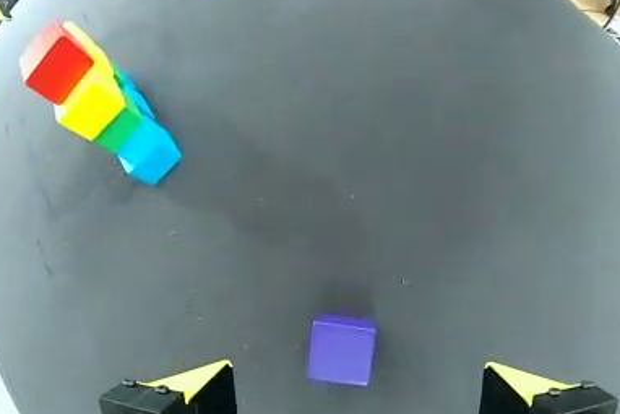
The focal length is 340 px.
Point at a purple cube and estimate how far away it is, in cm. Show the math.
Position in the image: (343, 340)
Edges: (311, 346), (372, 353)
Size in pixels = sqrt((372 - 311)^2 + (353 - 346)^2) = 61 px
Physical size: about 3.0 cm
Distance from the camera = focal length * physical size / size in pixels = 340 * 3.0 / 61 = 16.7 cm
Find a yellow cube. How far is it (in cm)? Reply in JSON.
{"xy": [93, 104], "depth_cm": 12.6}
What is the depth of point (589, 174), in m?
0.190
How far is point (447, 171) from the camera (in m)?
0.194
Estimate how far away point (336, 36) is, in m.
0.208
